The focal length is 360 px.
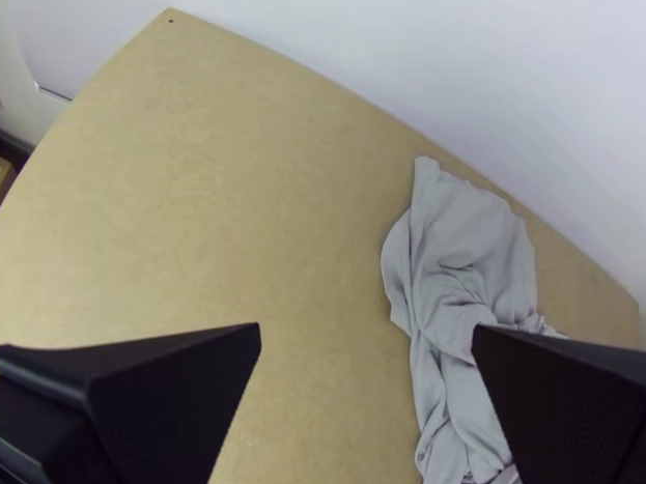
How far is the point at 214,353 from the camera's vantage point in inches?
3.13

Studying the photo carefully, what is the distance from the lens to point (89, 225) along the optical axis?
0.914 ft

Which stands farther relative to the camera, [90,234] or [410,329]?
[410,329]

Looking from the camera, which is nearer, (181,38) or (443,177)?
(181,38)

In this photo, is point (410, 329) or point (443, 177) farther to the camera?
point (443, 177)

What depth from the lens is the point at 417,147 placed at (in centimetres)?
47.4

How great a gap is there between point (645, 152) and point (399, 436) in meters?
0.535

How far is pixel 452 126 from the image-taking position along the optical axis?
1.562ft

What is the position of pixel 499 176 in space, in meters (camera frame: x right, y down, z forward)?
(0.286, -0.108, 0.531)

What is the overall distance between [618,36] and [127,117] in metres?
0.554

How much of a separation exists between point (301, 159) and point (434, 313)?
0.220 m

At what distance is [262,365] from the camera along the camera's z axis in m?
0.304

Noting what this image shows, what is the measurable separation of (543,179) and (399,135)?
262 millimetres

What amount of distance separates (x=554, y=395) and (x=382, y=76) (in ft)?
1.488

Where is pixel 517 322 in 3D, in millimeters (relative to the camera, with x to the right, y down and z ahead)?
(272, 116, 444)

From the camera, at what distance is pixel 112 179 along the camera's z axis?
29.9cm

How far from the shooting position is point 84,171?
0.289m

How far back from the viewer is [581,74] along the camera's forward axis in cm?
32.0

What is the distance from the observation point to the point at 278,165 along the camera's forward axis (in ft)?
1.234

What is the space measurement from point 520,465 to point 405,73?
0.451m

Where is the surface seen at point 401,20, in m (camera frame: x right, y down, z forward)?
(0.084, -0.259, 0.351)
